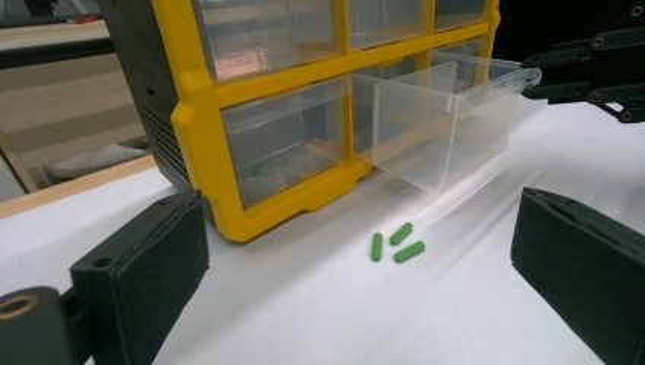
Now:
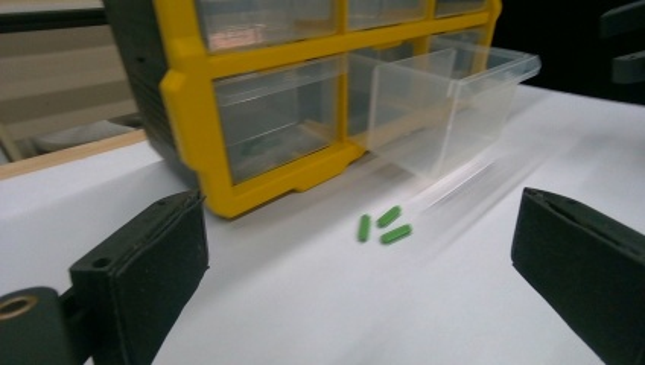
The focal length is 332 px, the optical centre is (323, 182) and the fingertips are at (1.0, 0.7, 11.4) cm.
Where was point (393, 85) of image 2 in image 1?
[395, 102]
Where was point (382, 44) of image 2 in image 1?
[384, 62]
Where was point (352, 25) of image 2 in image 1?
[354, 44]
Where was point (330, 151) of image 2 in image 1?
[339, 169]
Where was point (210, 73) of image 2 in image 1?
[218, 103]
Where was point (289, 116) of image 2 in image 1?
[296, 136]
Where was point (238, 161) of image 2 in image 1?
[247, 185]
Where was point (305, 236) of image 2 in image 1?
[318, 257]
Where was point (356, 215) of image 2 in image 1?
[368, 234]
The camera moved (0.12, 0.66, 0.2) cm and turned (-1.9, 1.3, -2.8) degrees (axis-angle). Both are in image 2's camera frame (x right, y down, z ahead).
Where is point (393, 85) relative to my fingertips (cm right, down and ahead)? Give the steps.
Same point in image 1: (395, 102)
Lens distortion: small
Corrected for the turn = (395, 102) rotated by (1.9, -1.3, 2.8) degrees = (392, 94)
Shift in y = 94 - 85 = 9 px, too small to triangulate
Depth by eye: about 24.7 cm
Right of the camera = (x - centre x) * depth / focal length = (393 - 323) * 24.7 / 332 = 5.2 cm
Down from the camera = (y - centre y) * depth / focal length = (85 - 182) * 24.7 / 332 = -7.2 cm
Offset = (right, down, depth) - fingertips = (5.2, -7.2, 24.7) - (1.0, 0.7, 11.4) = (4.2, -7.9, 13.3) cm
Between the fingers? no
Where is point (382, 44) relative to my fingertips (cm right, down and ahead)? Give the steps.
Same point in image 1: (384, 62)
Lens distortion: small
Corrected for the turn = (384, 62) rotated by (1.9, -1.3, 2.8) degrees = (383, 53)
Shift in y = 53 - 44 = 9 px, too small to triangulate
Depth by eye: about 29.6 cm
Right of the camera = (x - centre x) * depth / focal length = (382 - 323) * 29.6 / 332 = 5.3 cm
Down from the camera = (y - centre y) * depth / focal length = (44 - 182) * 29.6 / 332 = -12.3 cm
Offset = (right, down, depth) - fingertips = (5.3, -12.3, 29.6) - (1.0, 0.7, 11.4) = (4.3, -13.0, 18.2) cm
Between the fingers? no
